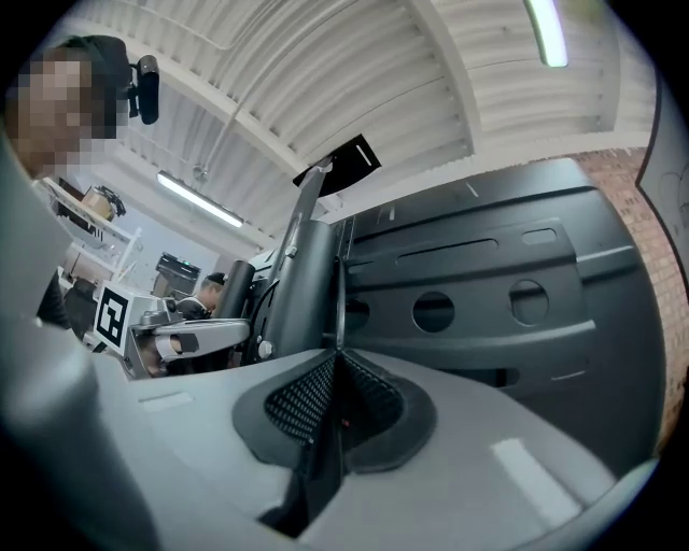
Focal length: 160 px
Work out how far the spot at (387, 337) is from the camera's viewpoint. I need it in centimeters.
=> About 11.2 cm.
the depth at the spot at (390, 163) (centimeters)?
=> Approximately 129.4 cm.
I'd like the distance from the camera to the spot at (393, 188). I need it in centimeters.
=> About 133.4 cm from the camera.
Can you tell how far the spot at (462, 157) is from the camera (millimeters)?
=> Roughly 1069 mm.
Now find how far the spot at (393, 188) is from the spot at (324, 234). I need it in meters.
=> roughly 1.453 m
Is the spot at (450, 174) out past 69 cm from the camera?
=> Yes
